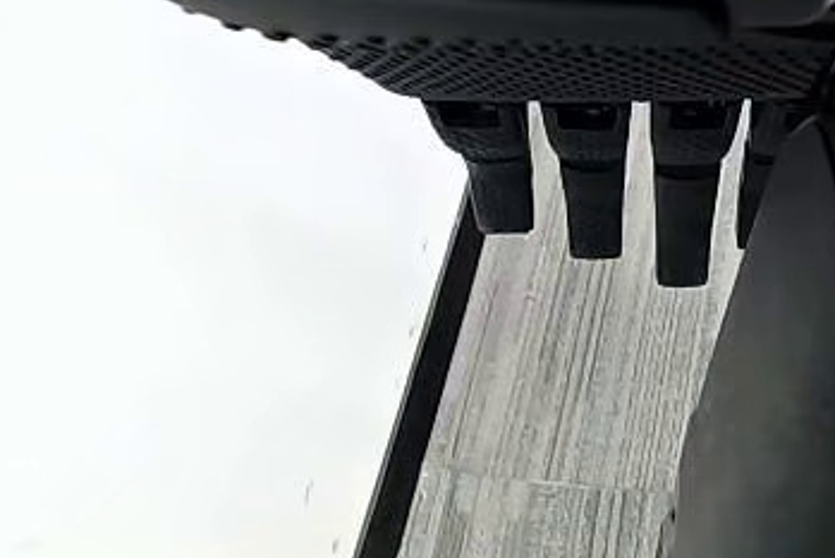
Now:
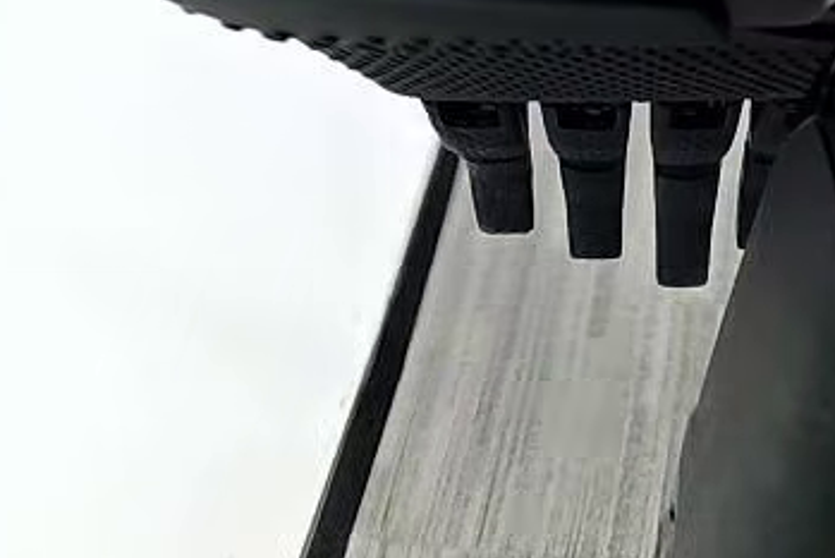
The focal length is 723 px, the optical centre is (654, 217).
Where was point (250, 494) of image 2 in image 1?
[325, 425]
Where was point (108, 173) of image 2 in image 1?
[178, 104]
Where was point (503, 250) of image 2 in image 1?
hidden
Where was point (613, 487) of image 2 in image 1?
[683, 420]
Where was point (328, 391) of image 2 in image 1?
[395, 328]
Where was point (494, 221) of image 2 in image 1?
on the gripper
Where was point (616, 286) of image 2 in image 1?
hidden
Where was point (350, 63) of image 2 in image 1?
on the gripper
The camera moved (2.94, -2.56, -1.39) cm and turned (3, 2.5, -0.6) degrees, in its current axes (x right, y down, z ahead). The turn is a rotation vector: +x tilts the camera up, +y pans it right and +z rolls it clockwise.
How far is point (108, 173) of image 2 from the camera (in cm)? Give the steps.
Same point in image 1: (178, 104)
Lens distortion: small
Corrected for the turn = (178, 104) rotated by (-3, -2.5, 0.6) degrees = (136, 134)
Disparity in y = 134 - 173 = -39 px
Pixels from centre = 134 - 217 = -83 px
Depth = (focal length * move down - pixels from centre * move ahead) / disparity = (723 * (-2.56) - (-83) * (-1.39)) / (-39) = (-1850.88 - 115.37) / (-39) = -1966.25 / (-39) = 50.4 cm
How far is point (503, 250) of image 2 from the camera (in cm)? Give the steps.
Same point in image 1: hidden, so can't triangulate
Estimated depth: about 75.6 cm
